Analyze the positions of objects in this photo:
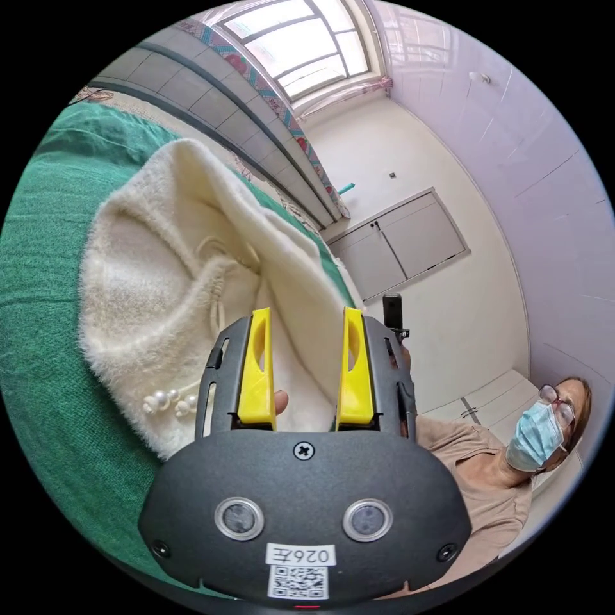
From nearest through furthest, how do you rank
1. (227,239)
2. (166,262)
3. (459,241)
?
(166,262) < (227,239) < (459,241)

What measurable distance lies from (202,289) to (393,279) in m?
2.991

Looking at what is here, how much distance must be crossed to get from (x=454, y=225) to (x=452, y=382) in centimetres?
276.5

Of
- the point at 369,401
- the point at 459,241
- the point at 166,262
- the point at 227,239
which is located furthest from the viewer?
the point at 459,241

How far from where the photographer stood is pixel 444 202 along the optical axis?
218.6 centimetres

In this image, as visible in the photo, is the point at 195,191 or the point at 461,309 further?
the point at 461,309

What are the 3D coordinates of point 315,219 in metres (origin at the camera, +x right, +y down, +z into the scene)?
(0.094, -1.420, 2.523)

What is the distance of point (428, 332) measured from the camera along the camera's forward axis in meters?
2.626

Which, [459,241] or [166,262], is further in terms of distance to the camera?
[459,241]

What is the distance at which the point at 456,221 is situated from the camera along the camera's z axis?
218.9 cm

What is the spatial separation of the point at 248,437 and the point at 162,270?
21.5 centimetres

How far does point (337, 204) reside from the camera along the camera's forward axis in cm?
234.4

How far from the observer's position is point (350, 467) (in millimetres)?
41

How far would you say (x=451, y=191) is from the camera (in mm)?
2096

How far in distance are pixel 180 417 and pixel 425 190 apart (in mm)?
3679

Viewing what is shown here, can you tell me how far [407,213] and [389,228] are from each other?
0.425 meters

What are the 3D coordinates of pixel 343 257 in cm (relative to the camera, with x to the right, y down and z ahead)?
(58.1, -93.5, 293.5)

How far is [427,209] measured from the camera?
2311 mm

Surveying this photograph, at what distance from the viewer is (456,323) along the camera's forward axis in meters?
2.444

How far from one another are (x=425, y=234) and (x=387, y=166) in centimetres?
139.1

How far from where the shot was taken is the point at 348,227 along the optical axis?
2.828 metres

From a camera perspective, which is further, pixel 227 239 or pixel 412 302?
pixel 412 302

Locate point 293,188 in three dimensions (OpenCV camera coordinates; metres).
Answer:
(-0.167, -1.333, 1.664)
